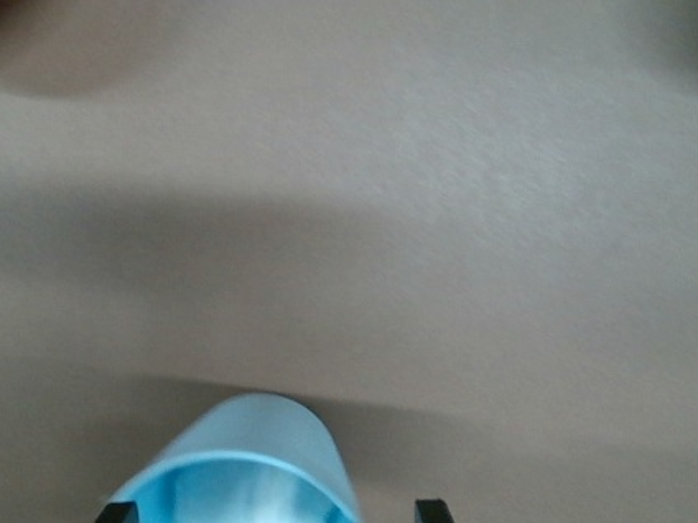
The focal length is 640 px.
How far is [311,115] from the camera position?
0.719 ft

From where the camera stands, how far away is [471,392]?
0.755 feet

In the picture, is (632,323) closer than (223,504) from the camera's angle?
No

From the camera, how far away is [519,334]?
228mm

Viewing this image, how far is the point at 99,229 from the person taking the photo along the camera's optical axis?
222mm

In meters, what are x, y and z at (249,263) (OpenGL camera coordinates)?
(-0.035, -0.001, -0.224)

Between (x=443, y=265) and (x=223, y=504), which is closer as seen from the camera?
(x=223, y=504)

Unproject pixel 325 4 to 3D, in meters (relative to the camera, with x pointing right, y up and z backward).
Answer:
(-0.008, 0.086, -0.215)

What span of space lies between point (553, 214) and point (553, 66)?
0.162ft

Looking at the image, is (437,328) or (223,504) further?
(437,328)

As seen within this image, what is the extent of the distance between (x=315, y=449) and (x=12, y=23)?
6.89 inches

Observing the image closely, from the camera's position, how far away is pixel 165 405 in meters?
0.23

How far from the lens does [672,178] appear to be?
22.3cm

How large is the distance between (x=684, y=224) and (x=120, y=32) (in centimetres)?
20.4

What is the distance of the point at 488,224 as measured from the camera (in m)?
0.22

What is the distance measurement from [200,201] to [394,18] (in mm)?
90

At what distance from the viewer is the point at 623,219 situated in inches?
8.84

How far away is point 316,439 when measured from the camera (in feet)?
0.67

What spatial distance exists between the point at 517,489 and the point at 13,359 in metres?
0.19

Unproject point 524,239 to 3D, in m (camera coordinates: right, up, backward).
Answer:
(0.061, 0.008, -0.225)

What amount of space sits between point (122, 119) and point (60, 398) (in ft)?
0.34
